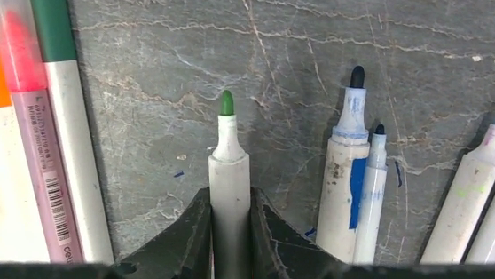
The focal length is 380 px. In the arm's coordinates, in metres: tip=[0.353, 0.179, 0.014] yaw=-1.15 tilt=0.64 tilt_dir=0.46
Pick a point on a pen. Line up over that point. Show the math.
Pen: pixel (476, 173)
Where the gripper would land: (231, 195)
Error right in the image ≈ 0.089 m
Error up in the image ≈ 0.011 m
Image right, in the arm's axes = (cos(yaw), sin(yaw)) = (cos(-1.15), sin(-1.15)) = (0.408, -0.913)
Image up, in the arm's axes = (-sin(yaw), cos(yaw)) = (0.913, 0.408)
Move = error right * image right + error up * image up = 0.089 * (0.408, -0.913) + 0.011 * (0.913, 0.408) = (0.046, -0.077) m
Target = tip + move = (0.353, 0.179) + (0.046, -0.077) = (0.399, 0.102) m
Length of the move = sqrt(0.046^2 + (-0.077)^2) = 0.090 m
Lined up already (within 0.02 m)? 0.090 >= 0.02, so no
